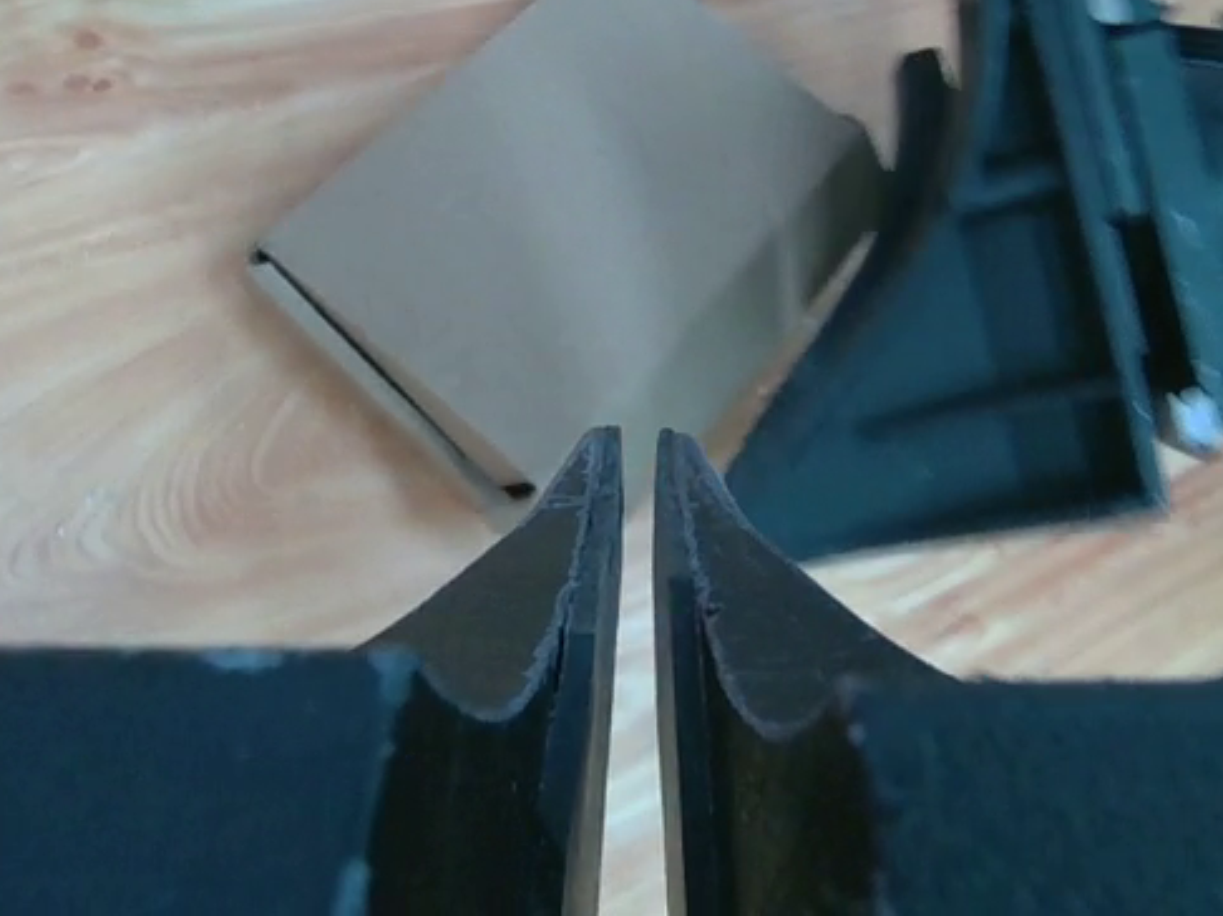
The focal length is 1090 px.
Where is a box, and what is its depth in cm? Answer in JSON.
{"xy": [562, 255], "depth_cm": 24.7}
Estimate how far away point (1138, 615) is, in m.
0.355
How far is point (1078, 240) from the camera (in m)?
0.190
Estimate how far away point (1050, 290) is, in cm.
19.7
